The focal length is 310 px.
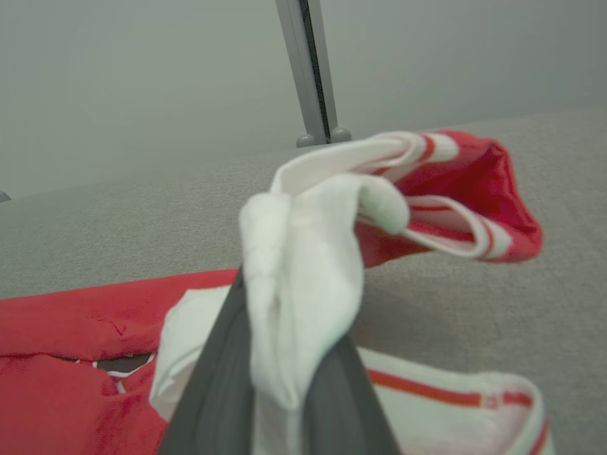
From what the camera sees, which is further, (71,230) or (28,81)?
(28,81)

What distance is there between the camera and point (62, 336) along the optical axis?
6.83 inches

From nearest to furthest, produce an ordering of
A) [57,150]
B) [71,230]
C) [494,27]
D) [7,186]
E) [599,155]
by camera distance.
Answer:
[599,155], [71,230], [494,27], [57,150], [7,186]

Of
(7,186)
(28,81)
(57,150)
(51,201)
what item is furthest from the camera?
(7,186)

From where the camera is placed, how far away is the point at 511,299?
15.7 cm

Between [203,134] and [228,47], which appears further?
[203,134]

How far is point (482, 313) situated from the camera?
155 millimetres

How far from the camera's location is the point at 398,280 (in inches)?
6.98

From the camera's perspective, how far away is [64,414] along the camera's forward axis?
0.465 ft

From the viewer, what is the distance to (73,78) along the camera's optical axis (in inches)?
23.16

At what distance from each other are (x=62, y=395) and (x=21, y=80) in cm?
77.7

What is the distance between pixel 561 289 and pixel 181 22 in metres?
0.617

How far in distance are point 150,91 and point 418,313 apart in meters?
0.647

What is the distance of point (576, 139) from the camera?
9.75 inches

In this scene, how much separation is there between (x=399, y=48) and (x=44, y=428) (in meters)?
0.606

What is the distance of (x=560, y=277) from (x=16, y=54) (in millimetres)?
908

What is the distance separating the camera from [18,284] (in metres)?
0.256

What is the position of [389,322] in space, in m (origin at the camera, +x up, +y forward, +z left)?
(-0.048, 0.160, -0.043)

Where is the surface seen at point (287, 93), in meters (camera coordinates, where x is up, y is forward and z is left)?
(0.249, 0.566, 0.030)

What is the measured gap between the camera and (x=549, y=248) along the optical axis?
17.5cm

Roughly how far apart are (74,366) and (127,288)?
0.174ft

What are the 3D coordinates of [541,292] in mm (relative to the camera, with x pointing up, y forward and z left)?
(-32, 157, -118)

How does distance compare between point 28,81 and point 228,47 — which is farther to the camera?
point 28,81
